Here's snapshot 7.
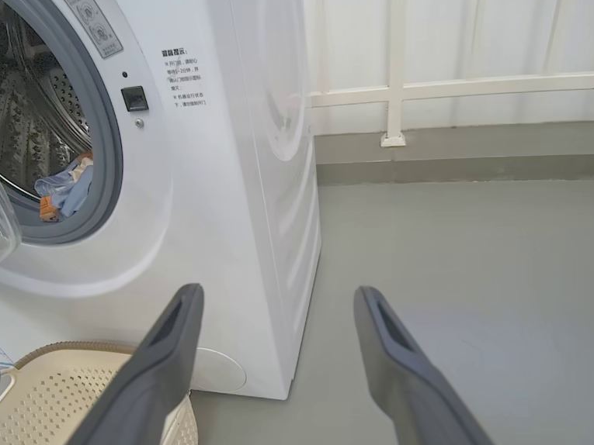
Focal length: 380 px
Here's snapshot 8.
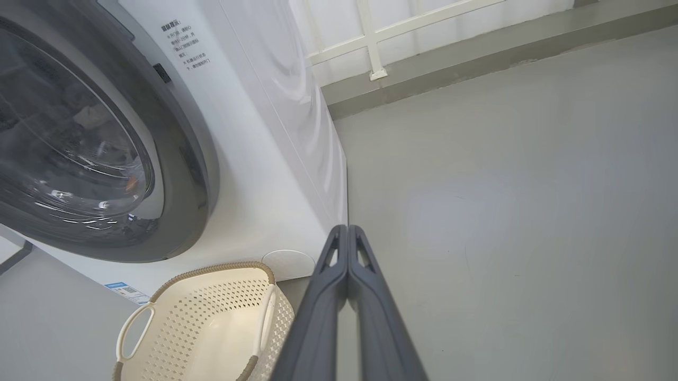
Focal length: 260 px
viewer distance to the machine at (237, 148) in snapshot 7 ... 13 inches
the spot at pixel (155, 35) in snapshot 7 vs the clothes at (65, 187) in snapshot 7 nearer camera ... The spot at pixel (155, 35) in snapshot 7
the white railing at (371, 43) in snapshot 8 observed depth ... 36 inches
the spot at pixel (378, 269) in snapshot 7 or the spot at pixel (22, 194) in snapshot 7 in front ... The spot at pixel (22, 194) in snapshot 7
